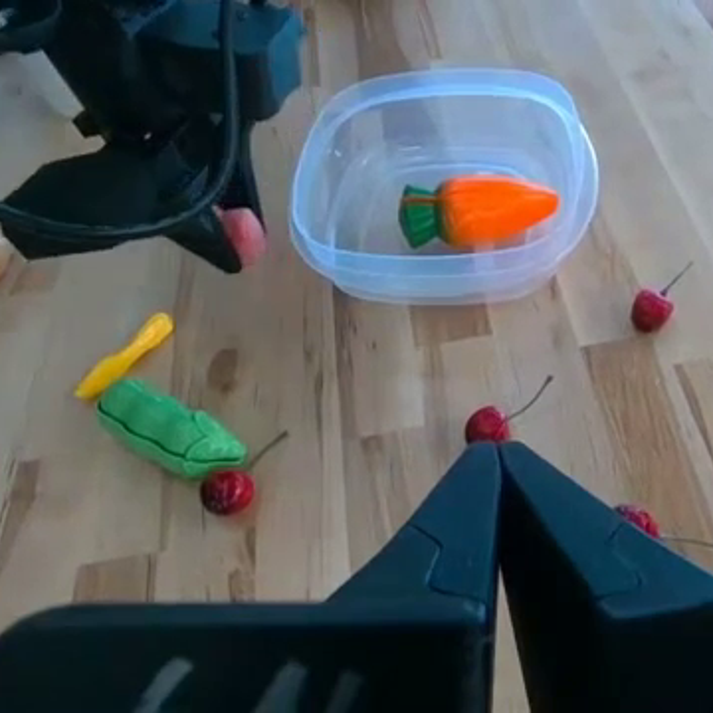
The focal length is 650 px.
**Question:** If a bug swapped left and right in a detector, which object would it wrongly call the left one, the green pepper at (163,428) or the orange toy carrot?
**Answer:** The orange toy carrot

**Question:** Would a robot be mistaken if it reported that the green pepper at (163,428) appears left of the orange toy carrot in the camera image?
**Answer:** No

